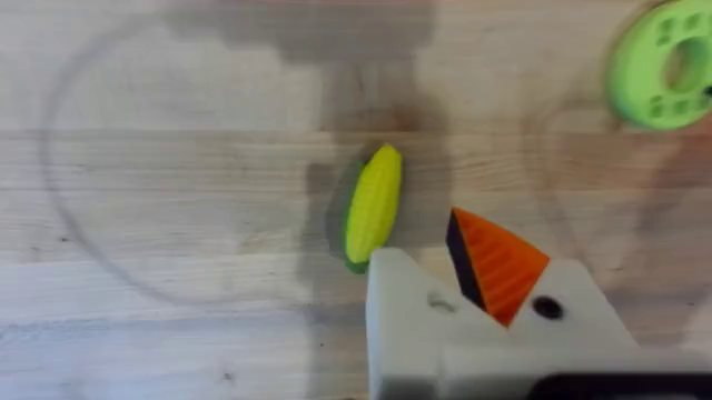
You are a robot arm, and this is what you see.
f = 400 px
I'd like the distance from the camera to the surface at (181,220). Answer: ~28.9 centimeters
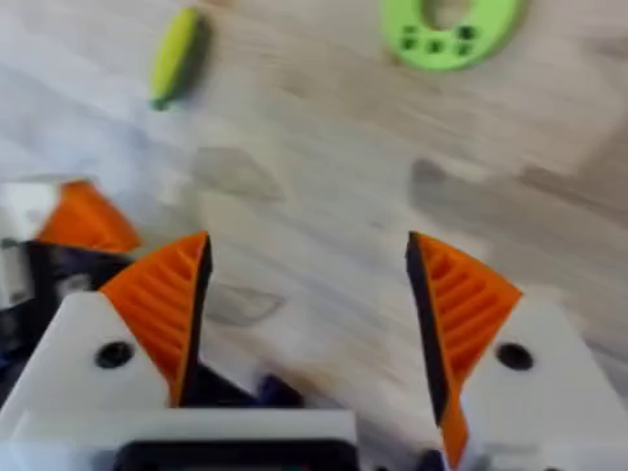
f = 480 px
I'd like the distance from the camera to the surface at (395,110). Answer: ~36.4 centimeters
